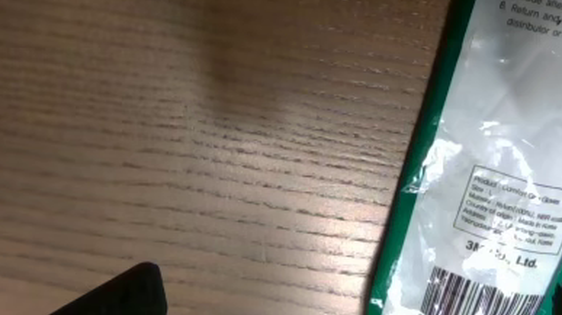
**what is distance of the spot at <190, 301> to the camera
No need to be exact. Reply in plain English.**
The z-distance from the camera to the spot at <190, 301> is 7 in.

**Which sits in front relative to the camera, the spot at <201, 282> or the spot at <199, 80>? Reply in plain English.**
Measured from the camera, the closer of the spot at <201, 282> and the spot at <199, 80> is the spot at <199, 80>.

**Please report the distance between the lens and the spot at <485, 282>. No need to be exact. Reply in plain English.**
The image puts the spot at <485, 282> at a depth of 6 in.

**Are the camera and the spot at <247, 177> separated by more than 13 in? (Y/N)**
N.

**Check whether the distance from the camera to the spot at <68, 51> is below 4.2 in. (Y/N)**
N.

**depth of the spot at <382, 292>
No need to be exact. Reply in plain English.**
The range from the camera to the spot at <382, 292> is 6 in.

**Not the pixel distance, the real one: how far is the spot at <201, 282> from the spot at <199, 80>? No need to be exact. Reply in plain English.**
The estimated distance from the spot at <199, 80> to the spot at <201, 282> is 3 in.

